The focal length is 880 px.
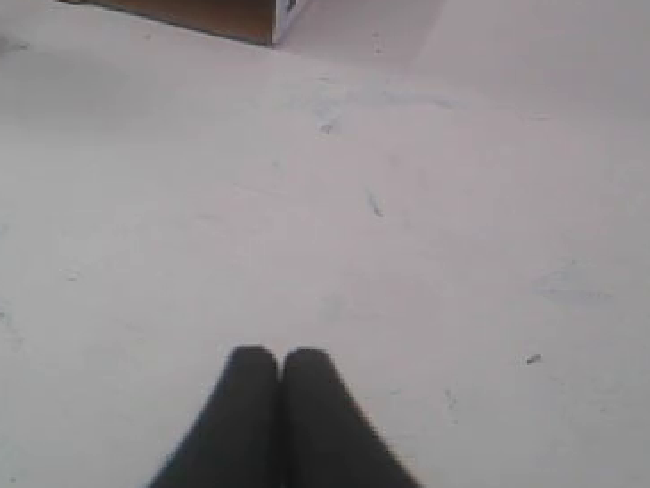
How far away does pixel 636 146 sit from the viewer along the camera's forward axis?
501 mm

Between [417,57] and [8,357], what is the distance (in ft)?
1.08

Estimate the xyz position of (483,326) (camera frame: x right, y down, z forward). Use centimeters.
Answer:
(6.6, 3.4, 37.8)

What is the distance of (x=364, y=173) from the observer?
17.90 inches

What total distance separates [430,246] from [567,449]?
11.6 cm

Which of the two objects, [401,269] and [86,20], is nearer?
[401,269]

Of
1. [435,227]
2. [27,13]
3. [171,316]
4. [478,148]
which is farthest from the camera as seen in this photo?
[27,13]

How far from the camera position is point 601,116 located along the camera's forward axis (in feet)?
1.72

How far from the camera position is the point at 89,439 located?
31.2 cm

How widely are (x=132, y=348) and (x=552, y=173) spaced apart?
24.6 cm

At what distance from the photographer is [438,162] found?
1.537ft

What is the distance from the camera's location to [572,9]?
2.102ft

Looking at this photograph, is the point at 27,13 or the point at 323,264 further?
the point at 27,13

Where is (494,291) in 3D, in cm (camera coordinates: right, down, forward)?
(7.4, 2.0, 39.6)

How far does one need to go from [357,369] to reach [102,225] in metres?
0.14

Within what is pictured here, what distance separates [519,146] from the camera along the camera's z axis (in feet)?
1.60

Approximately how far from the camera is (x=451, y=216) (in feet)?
1.43

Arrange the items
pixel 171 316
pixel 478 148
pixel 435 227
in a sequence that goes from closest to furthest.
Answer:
pixel 171 316 → pixel 435 227 → pixel 478 148

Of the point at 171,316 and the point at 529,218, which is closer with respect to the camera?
the point at 171,316

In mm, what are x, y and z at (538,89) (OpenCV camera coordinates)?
(130, -94, 540)

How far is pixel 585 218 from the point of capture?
1.458 ft

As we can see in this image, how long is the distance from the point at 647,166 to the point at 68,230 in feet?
1.00

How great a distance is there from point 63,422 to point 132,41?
0.30m
